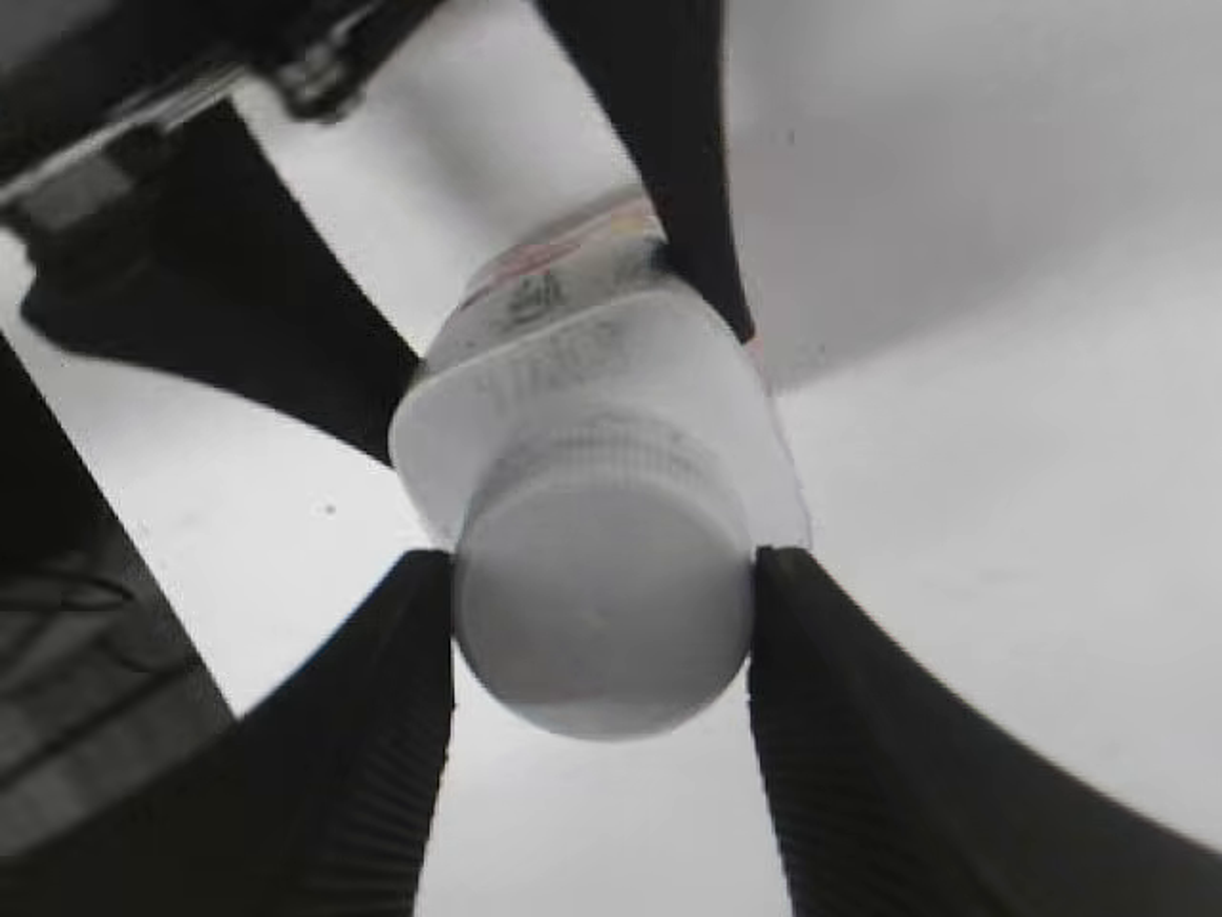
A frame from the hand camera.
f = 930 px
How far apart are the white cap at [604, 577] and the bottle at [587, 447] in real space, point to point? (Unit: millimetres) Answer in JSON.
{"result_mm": 16}
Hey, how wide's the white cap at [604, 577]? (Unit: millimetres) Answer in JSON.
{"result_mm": 34}
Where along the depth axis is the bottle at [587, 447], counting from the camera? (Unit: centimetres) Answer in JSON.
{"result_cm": 11.3}
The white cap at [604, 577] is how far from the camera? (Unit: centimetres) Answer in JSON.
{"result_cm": 10.8}
